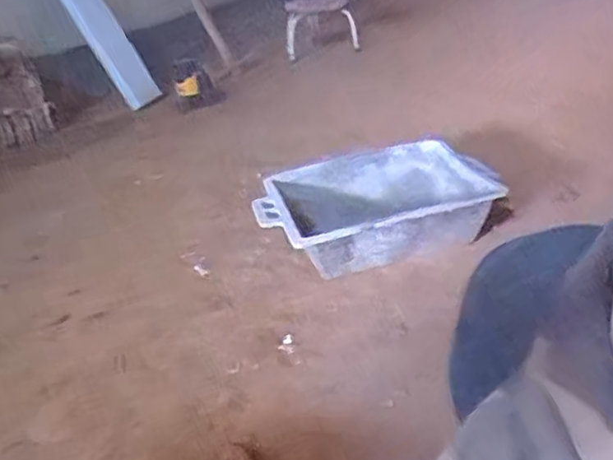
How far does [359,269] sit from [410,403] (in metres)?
0.441

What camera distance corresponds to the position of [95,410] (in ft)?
3.485

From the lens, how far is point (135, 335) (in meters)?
1.240

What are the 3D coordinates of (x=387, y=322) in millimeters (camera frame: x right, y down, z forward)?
(147, 167, 1146)

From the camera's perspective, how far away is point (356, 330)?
3.761ft

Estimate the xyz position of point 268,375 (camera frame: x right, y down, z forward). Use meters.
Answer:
(-0.062, 0.242, 1.073)

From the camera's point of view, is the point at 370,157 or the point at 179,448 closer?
the point at 179,448

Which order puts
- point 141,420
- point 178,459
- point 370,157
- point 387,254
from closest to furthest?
point 178,459
point 141,420
point 387,254
point 370,157

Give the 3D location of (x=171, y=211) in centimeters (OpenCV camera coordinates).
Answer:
(-37.5, -5.3, 183.1)

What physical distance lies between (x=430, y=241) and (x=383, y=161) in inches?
15.10

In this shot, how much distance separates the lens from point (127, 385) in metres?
1.118

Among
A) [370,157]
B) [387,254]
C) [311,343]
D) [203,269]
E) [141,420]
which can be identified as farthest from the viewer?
[370,157]

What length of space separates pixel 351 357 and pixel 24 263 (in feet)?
3.200

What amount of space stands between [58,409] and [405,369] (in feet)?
1.878

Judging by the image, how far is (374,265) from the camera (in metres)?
1.343

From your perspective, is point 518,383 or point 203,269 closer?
point 518,383

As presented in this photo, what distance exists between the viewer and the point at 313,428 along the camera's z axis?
0.926 m

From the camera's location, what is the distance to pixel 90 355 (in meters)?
1.198

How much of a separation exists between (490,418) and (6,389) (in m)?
1.051

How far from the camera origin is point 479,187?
1.347 meters

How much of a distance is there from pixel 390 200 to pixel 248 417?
0.827 meters

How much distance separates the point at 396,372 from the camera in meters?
1.015

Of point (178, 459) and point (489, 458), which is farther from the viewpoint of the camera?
point (178, 459)
